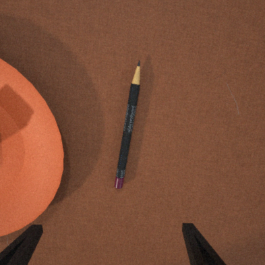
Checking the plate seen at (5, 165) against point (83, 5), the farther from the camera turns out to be the plate seen at (5, 165).
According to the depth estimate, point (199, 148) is 8.6 inches from the camera.
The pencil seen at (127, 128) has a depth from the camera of 7.9 inches.
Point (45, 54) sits 7.5 inches from the camera.
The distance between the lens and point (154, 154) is 8.6 inches.
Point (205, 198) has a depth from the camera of 9.2 inches.
